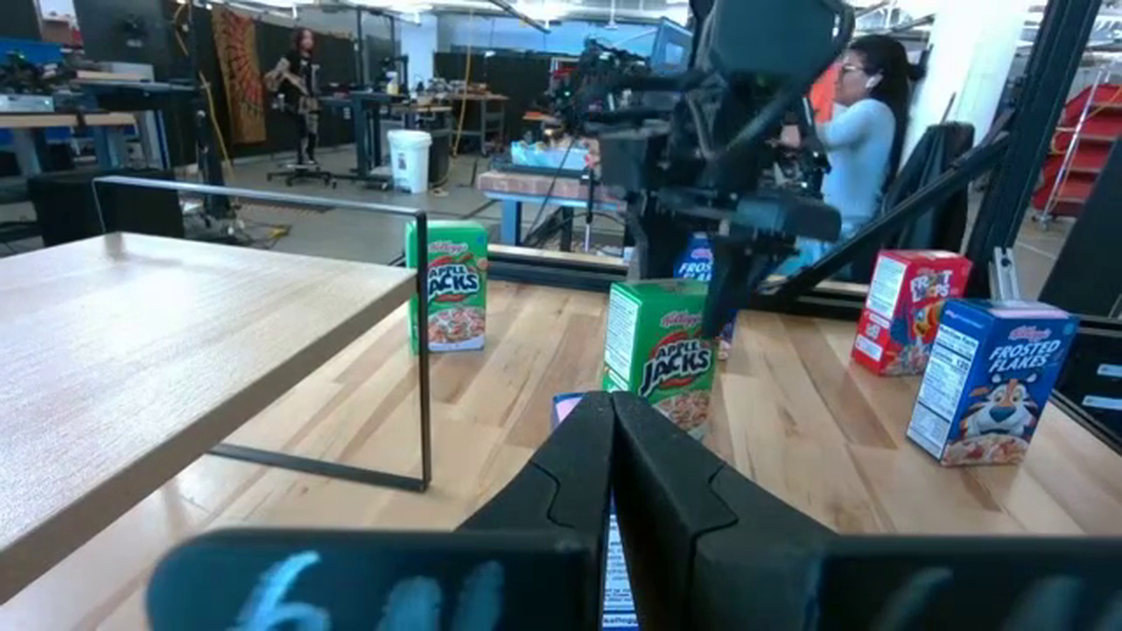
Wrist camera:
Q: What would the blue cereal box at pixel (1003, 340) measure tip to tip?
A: roughly 126 millimeters
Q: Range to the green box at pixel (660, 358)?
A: roughly 394 millimeters
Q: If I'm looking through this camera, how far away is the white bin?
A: roughly 4768 millimeters
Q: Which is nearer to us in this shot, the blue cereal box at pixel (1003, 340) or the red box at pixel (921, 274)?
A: the blue cereal box
